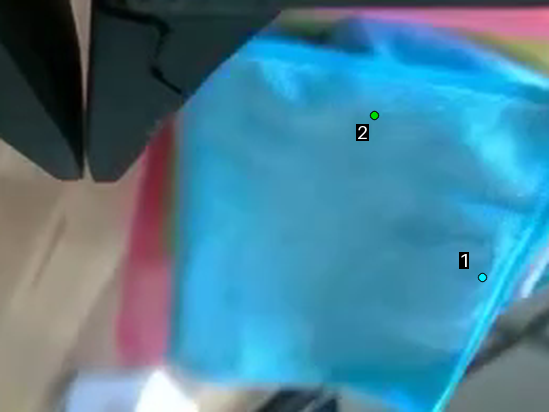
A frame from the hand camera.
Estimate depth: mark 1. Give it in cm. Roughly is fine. 29 centimetres.
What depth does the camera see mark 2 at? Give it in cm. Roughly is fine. 27 centimetres.
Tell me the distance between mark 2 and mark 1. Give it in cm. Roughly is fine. 8 centimetres.
